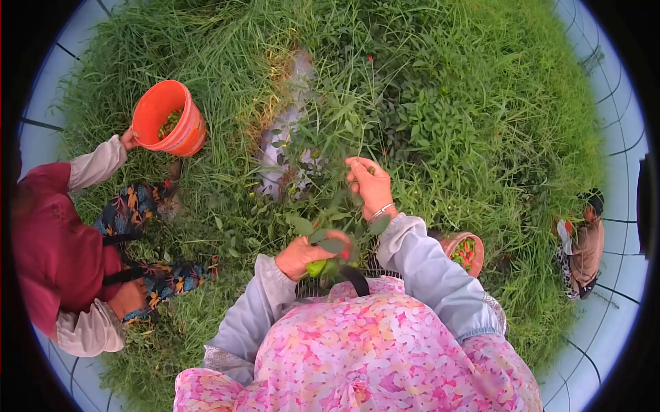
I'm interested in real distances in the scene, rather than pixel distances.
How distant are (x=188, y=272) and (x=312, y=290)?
67.8 centimetres

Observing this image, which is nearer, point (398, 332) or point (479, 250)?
point (398, 332)

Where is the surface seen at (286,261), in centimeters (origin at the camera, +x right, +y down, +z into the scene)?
(-7.8, 9.2, 34.2)

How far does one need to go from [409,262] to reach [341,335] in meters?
0.153

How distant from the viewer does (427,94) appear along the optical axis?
2.309 feet

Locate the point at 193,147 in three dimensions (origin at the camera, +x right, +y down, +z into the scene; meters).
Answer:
(-0.682, -0.291, 0.841)

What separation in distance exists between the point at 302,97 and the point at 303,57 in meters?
0.312

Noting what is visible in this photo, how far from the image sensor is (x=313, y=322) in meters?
0.234

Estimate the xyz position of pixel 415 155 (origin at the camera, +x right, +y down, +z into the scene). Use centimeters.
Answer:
(41.4, -25.5, 97.2)

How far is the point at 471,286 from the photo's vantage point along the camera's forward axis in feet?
0.783

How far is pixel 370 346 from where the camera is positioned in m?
0.187

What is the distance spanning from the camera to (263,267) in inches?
12.97

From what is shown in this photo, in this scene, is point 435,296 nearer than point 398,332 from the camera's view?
No

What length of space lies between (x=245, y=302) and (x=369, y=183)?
0.294m

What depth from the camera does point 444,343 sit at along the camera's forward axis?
170mm

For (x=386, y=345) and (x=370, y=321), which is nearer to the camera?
(x=386, y=345)

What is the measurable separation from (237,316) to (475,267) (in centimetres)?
115.2

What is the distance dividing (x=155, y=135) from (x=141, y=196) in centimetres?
32.7

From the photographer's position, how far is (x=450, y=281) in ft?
0.856

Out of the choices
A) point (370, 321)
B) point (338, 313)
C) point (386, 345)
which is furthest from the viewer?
point (338, 313)

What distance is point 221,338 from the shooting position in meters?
0.256

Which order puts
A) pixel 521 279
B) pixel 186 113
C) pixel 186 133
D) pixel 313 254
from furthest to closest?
pixel 521 279 > pixel 186 133 > pixel 186 113 > pixel 313 254

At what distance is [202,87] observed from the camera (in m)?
0.831
